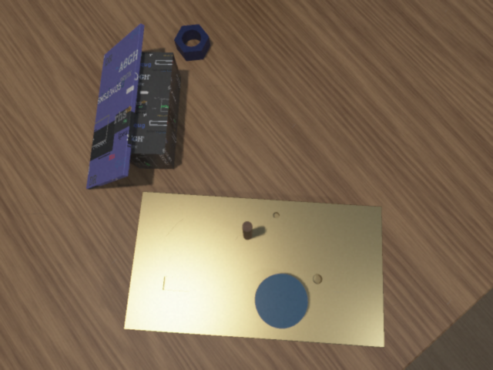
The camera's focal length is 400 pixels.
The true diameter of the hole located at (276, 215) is 0.5 centimeters.
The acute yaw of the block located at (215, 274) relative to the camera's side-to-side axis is 4°.
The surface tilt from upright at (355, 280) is 90°.
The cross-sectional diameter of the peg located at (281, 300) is 3.9 centimeters.
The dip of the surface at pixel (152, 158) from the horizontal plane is 90°.
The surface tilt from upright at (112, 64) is 45°.
